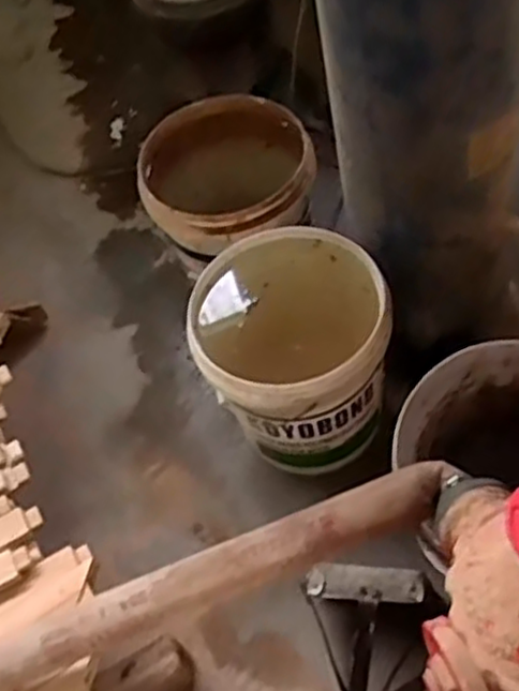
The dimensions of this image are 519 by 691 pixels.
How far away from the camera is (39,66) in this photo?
6.414ft

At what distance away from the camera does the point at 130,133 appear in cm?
178.8

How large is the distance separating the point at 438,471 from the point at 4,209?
48.39 inches

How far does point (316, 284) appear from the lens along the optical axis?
1177 millimetres

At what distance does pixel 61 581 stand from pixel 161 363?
501mm

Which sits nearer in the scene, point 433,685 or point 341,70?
point 433,685

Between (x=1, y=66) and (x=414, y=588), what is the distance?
1613 millimetres

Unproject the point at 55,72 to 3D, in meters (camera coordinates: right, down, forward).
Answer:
(-0.482, -0.650, 1.920)

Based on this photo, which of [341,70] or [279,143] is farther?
[279,143]

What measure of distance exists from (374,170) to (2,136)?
1.15 meters

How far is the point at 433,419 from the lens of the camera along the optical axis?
110.0cm

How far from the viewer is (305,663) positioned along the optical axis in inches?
47.28

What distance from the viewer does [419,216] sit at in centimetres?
109.6

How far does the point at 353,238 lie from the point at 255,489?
1.558ft

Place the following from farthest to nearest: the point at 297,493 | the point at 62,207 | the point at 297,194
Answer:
the point at 62,207
the point at 297,493
the point at 297,194

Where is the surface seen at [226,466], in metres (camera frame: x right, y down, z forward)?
(-0.056, 0.214, 1.375)

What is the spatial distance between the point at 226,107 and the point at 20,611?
0.84m

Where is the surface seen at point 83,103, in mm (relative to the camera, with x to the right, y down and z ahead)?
(-399, -552, 1831)

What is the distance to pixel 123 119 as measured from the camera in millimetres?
1795

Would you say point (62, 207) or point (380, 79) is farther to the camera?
point (62, 207)

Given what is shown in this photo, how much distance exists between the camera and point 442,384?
1.06 metres

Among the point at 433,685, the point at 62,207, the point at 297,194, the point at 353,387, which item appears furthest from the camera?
the point at 62,207

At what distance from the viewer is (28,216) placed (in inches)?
68.46
